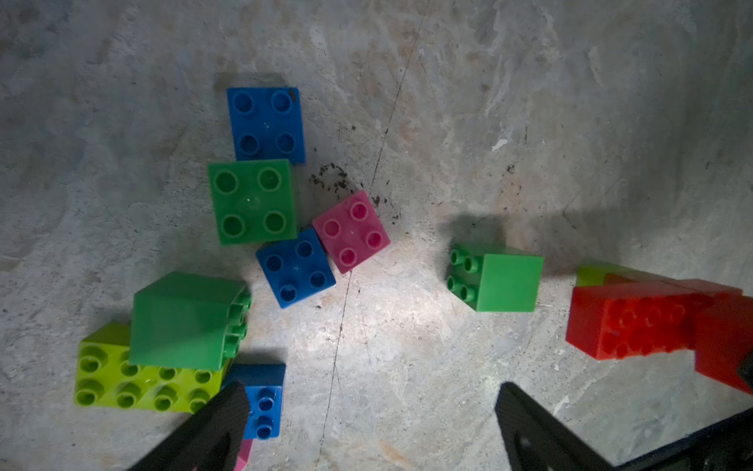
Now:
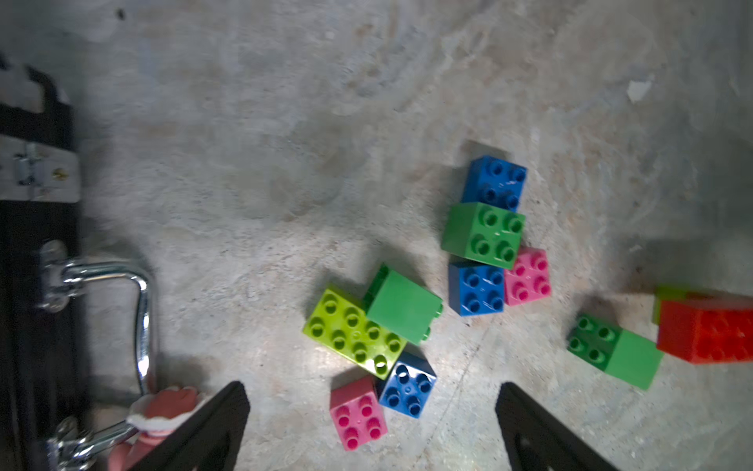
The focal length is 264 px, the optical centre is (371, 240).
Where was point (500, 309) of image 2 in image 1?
[325, 283]
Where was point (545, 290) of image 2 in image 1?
[374, 241]
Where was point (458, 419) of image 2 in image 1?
[347, 407]
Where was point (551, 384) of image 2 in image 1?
[443, 333]
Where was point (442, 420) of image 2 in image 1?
[329, 416]
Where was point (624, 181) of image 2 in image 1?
[462, 63]
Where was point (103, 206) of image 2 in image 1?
out of view
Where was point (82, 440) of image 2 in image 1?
out of view
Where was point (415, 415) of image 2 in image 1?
[266, 436]
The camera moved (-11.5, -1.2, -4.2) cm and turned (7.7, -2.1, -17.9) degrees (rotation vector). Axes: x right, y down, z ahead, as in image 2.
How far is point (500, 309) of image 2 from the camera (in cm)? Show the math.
In image 1: (325, 283)
Lens distortion: small
Without the rotation = (325, 283) rotated by (-7.7, 2.1, 17.9) degrees = (317, 304)
Shift in x = 317 - 500 = -183 px
Pixels from centre = 317 - 371 = -54 px
Depth = (focal length × move right - pixels from centre × move ahead) / shift = (264 × (-11.5) - (-54) × (-4.2)) / (-183) = (-3036 - 226.8) / (-183) = -3262.8 / (-183) = 17.8 cm
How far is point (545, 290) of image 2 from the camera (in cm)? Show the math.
In image 1: (374, 241)
Lens distortion: small
Without the rotation = (374, 241) rotated by (-7.7, 2.1, 17.9) degrees = (378, 279)
Shift in x = 378 - 545 = -167 px
Pixels from centre = 378 - 371 = 7 px
Depth = (focal length × move right - pixels from centre × move ahead) / shift = (264 × (-11.5) - 7 × (-4.2)) / (-167) = (-3036 - (-29.4)) / (-167) = -3006.6 / (-167) = 18.0 cm
